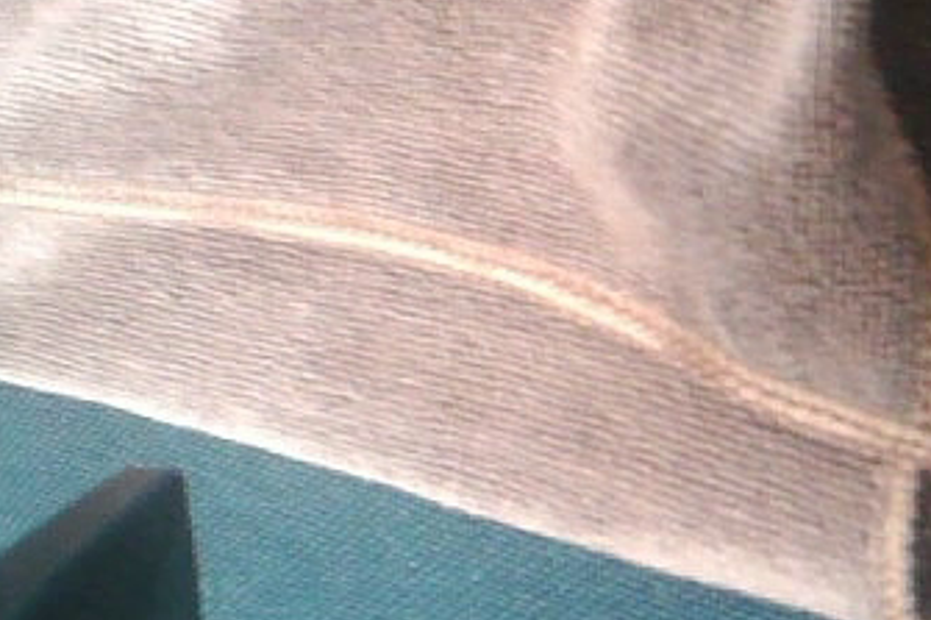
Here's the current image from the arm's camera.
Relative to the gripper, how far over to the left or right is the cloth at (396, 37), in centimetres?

3.5 centimetres left

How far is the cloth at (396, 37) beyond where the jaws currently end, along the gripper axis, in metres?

Roughly 0.087 metres

